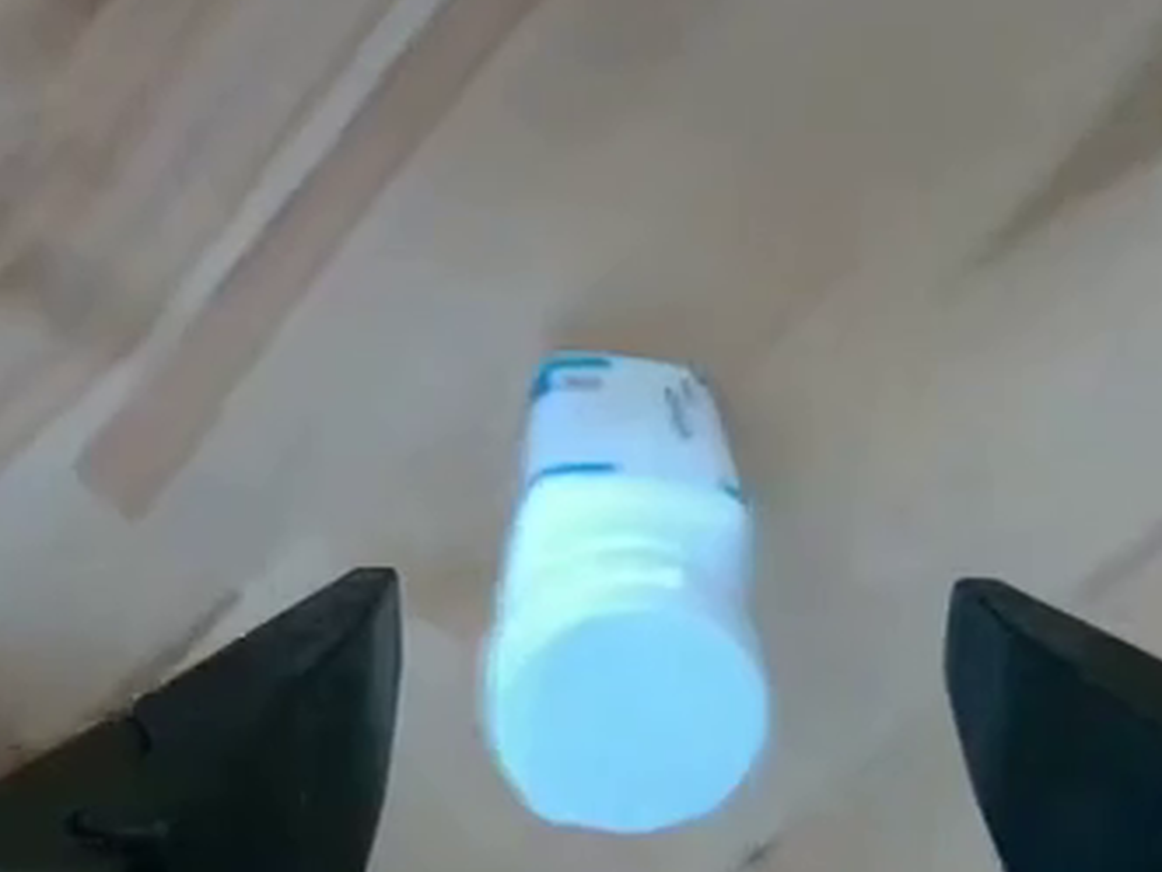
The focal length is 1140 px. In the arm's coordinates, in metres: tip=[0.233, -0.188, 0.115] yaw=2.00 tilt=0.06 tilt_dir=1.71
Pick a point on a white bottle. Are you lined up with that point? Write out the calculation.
White bottle: pixel (624, 600)
Where the gripper would land: (608, 316)
Offset right in the image ≈ -0.003 m
Offset up in the image ≈ -0.018 m
Image right, in the arm's axes = (cos(yaw), sin(yaw)) = (cos(2.00), sin(2.00)) = (-0.416, 0.909)
Image up, in the arm's axes = (-sin(yaw), cos(yaw)) = (-0.909, -0.416)
Move = offset right × image right + offset up × image up = -0.003 × (-0.416, 0.909) + (-0.018) × (-0.909, -0.416) = (0.018, 0.005) m
Goal = tip + move = (0.233, -0.188) + (0.018, 0.005) = (0.251, -0.183) m
Length of the move = √(0.018² + 0.005²) = 0.019 m
Lined up (within 0.02 m)? 0.019 < 0.02, so yes
